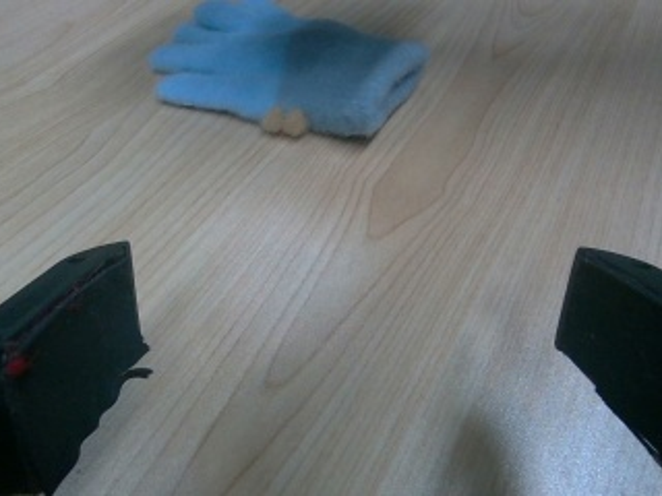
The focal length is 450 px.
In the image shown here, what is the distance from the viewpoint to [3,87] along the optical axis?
211 mm

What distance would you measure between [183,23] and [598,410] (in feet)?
0.846

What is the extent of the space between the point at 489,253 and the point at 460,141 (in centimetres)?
5.5

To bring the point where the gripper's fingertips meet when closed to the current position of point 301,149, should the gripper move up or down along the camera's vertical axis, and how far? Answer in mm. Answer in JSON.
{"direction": "up", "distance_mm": 47}

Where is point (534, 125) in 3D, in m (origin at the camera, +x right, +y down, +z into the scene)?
(0.083, -0.050, 0.187)

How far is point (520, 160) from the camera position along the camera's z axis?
6.84 inches

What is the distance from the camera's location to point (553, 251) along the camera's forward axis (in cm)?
14.7

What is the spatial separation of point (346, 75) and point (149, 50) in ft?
0.385

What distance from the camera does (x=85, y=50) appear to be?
23.1 cm

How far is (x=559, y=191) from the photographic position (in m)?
0.164

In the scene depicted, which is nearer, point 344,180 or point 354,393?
point 354,393

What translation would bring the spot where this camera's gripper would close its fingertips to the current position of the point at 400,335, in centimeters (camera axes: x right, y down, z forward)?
(1.6, 1.7, 1.5)

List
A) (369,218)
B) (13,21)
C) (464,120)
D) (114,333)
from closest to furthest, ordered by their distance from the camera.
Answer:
1. (114,333)
2. (369,218)
3. (464,120)
4. (13,21)

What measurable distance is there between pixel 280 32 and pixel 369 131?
0.250 feet

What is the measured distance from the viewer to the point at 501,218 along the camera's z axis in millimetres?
156

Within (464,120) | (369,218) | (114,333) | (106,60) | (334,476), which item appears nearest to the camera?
(114,333)

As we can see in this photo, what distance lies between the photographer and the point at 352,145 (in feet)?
0.590

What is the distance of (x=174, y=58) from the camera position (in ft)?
0.691

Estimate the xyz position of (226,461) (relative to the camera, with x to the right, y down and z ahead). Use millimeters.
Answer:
(-26, 52, 108)

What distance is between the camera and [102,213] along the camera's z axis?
15.8cm

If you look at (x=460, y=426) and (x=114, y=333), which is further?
(x=460, y=426)

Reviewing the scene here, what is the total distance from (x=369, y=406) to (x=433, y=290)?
41 mm

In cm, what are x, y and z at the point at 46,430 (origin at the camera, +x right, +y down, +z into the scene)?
(-4.1, 2.7, 6.2)

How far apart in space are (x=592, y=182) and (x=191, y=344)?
0.149 metres

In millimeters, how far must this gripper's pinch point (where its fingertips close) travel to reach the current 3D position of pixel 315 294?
25

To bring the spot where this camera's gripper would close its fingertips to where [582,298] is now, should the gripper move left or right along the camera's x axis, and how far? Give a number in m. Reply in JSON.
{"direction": "right", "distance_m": 0.044}

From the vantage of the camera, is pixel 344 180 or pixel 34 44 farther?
pixel 34 44
